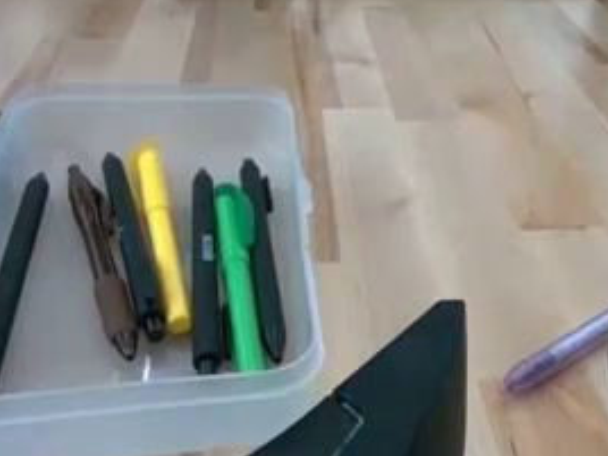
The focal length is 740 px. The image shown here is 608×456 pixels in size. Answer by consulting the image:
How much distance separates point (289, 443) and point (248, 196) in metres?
0.292

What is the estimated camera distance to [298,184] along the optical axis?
34.0 cm

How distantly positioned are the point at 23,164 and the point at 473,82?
283 mm

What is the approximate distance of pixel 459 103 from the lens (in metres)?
0.477

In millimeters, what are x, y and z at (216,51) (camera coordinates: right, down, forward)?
(-60, -129, 556)

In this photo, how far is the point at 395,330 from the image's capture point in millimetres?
304

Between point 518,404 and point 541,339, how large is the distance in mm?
37

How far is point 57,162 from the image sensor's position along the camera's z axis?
1.310 feet

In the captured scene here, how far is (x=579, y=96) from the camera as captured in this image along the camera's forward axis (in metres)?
0.482

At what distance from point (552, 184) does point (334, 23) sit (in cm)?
27.5

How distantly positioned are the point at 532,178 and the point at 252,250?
0.168 m

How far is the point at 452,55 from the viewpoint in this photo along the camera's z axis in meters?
0.546

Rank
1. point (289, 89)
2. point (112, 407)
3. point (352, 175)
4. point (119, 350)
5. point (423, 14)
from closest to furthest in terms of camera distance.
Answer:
point (112, 407) < point (119, 350) < point (352, 175) < point (289, 89) < point (423, 14)

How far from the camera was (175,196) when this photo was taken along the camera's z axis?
0.379m

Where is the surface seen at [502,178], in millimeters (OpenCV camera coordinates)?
(111, -28, 400)

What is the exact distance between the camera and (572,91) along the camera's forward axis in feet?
1.604

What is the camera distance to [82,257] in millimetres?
349

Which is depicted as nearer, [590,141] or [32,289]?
[32,289]

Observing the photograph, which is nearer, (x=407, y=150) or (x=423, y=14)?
(x=407, y=150)

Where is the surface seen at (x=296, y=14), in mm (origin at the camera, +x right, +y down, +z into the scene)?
(-5, -175, 614)

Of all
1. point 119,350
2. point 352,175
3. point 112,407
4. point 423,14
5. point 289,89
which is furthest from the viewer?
point 423,14

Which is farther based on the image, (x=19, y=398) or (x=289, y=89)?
(x=289, y=89)

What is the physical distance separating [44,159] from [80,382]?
14.3 cm
